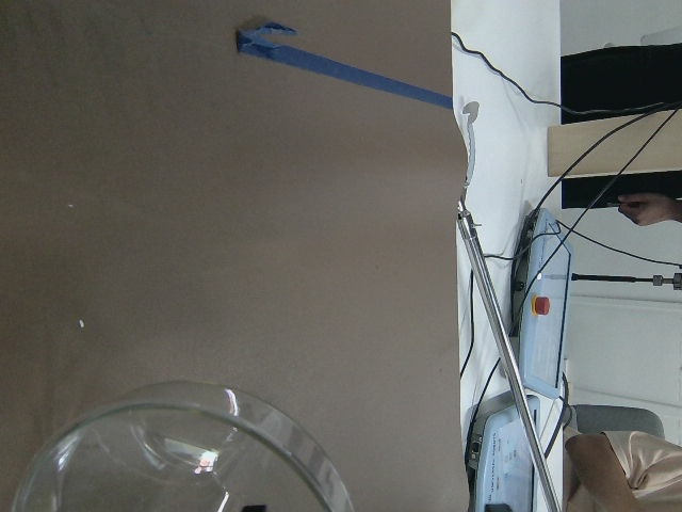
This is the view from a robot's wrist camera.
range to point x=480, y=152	27 in
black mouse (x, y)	no black mouse visible
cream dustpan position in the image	not in frame
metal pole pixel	x=507, y=355
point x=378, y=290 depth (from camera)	13 in
